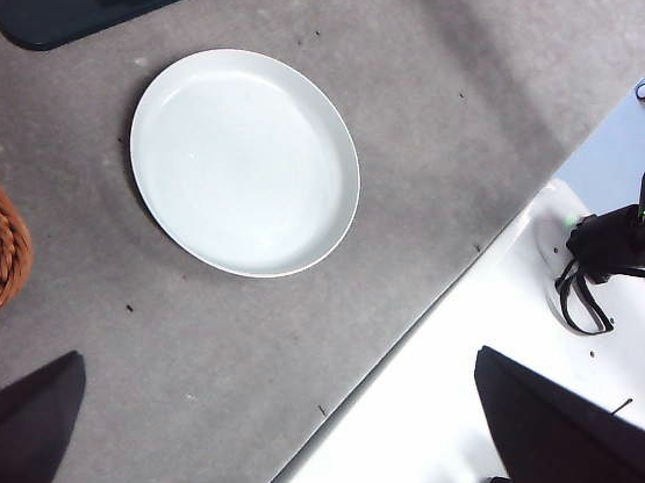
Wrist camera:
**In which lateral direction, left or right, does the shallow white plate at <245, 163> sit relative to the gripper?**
Left, I think.

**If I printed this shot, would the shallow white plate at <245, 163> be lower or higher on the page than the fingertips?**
The shallow white plate at <245, 163> is higher in the shot.

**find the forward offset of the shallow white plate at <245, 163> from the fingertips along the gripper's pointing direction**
Around 0.310 meters forward.

